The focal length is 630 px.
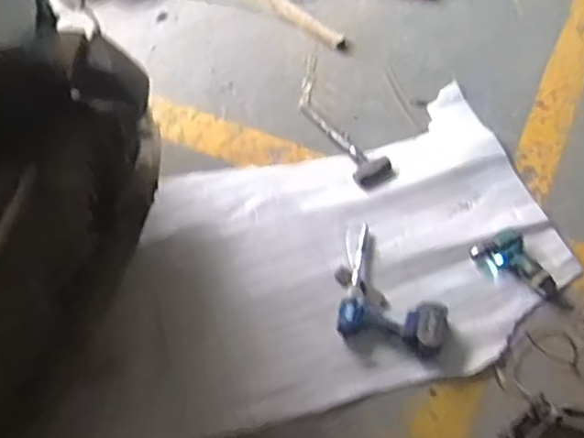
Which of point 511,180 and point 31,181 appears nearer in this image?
point 31,181

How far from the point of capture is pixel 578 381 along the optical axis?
4.670 ft

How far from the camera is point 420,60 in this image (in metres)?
2.00

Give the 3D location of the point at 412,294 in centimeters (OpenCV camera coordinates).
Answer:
(30.5, 19.2, 158.1)

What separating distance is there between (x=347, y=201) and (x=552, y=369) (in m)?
0.67

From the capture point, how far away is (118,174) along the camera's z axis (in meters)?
1.27

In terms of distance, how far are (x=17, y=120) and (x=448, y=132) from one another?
117.1 centimetres

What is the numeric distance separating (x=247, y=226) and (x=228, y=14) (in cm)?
83.0

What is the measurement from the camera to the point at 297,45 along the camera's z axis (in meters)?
2.00

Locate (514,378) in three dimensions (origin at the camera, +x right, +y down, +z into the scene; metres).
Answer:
(0.529, 0.380, 1.476)

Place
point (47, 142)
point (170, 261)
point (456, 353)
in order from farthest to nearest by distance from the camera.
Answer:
point (170, 261)
point (456, 353)
point (47, 142)

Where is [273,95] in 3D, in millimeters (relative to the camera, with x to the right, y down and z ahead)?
(-56, -377, 1914)

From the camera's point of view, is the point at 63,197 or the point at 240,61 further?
the point at 240,61

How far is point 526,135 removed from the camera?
181.9cm

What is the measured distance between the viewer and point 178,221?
172.0cm

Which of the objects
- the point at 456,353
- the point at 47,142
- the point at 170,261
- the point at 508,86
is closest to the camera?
the point at 47,142

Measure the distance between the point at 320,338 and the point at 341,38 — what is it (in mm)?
969

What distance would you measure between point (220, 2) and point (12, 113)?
1.26 meters

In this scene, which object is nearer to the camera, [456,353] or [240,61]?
[456,353]

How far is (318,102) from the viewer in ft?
6.19

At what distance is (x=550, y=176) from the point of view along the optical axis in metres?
1.73

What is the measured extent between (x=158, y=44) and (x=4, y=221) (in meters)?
1.17

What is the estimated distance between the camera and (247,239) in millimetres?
1690
